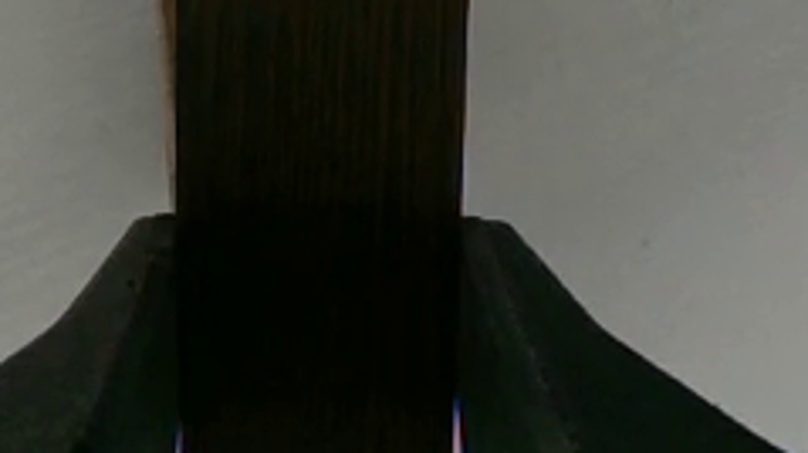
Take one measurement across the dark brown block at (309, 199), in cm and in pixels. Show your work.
Real size ≈ 2.9 cm
Edges: (177, 199), (458, 199)
Size in pixels = 458 - 177 = 281 px
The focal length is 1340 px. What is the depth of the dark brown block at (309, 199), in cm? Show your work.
Depth = focal length × real size / size in pixels = 1340 × 2.9 / 281 = 13.8 cm
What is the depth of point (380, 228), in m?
0.137
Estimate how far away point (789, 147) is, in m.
0.227
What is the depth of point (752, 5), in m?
0.218
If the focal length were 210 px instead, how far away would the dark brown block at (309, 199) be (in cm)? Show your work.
Depth = focal length × real size / size in pixels = 210 × 2.9 / 281 = 2.2 cm
